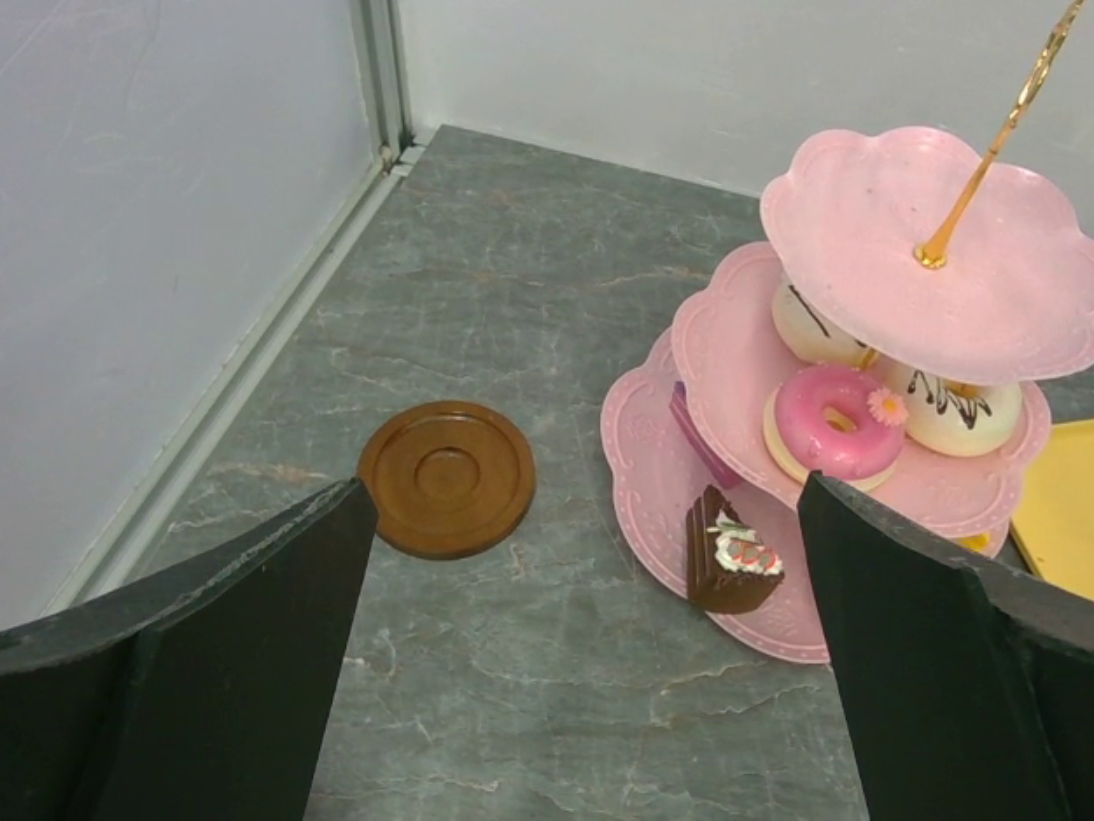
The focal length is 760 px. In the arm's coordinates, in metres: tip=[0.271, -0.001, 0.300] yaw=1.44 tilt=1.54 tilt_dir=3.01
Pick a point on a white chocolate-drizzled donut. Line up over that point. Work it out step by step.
White chocolate-drizzled donut: at (816, 340)
Going straight down, the gripper lands at: (535, 795)
Offset right in the image ≈ 0.139 m
Offset up in the image ≈ 0.200 m
Image right, in the arm's axes = (cos(yaw), sin(yaw)) = (cos(1.44), sin(1.44)) = (0.130, 0.991)
Image up, in the arm's axes = (-sin(yaw), cos(yaw)) = (-0.991, 0.130)
Move = offset right * image right + offset up * image up = 0.139 * (0.130, 0.991) + 0.200 * (-0.991, 0.130) = (-0.180, 0.164) m
Goal = tip + move = (0.271, -0.001) + (-0.180, 0.164) = (0.091, 0.163) m
Length of the move = sqrt((-0.180)^2 + 0.164^2) = 0.244 m
Lined up already (within 0.02 m)? 0.244 >= 0.02, so no
